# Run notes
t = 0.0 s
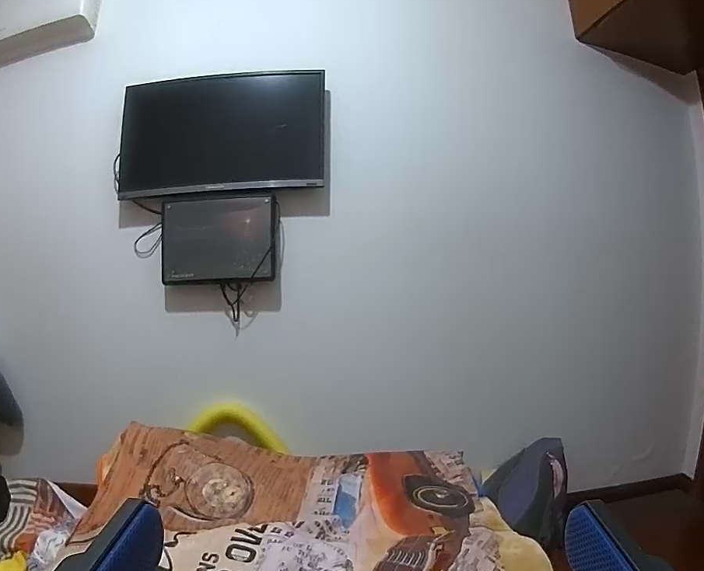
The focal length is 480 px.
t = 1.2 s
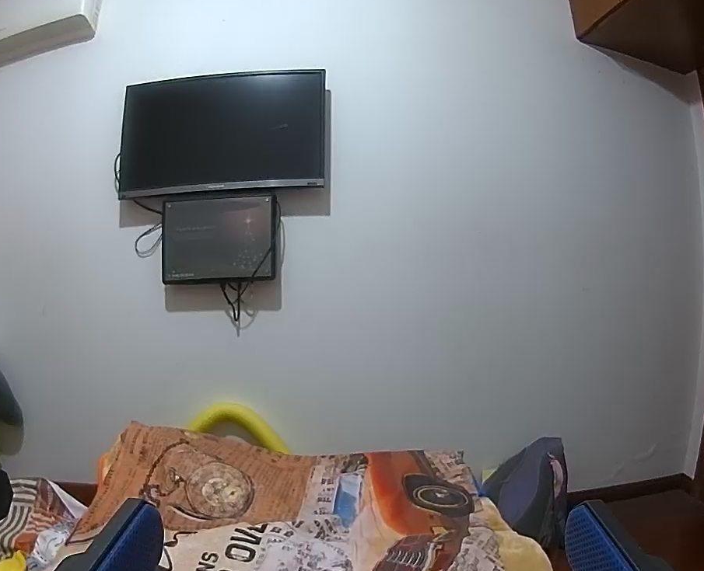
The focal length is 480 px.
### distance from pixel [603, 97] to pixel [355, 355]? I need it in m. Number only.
1.52

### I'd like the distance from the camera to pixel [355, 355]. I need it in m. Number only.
1.68

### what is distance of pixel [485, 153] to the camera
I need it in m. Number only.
1.72

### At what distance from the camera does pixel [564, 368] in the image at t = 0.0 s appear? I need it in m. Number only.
1.75

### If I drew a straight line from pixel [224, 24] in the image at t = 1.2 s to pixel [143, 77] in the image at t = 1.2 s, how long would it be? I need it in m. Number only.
0.37

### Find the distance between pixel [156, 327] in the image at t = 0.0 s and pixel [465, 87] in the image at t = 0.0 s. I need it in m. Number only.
1.45

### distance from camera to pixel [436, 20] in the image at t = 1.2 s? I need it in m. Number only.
1.71

